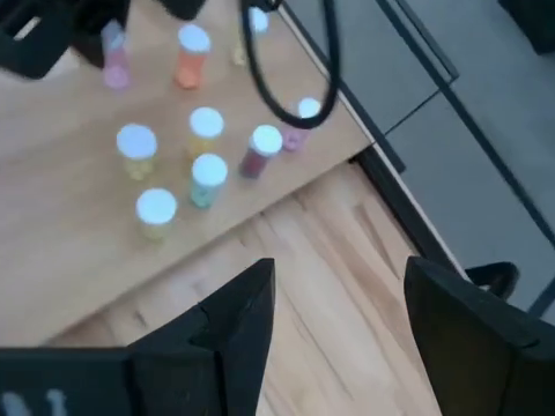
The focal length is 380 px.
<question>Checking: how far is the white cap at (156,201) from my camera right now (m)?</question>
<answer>0.264 m</answer>
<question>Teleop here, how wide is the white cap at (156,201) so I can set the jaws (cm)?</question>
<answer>2.7 cm</answer>
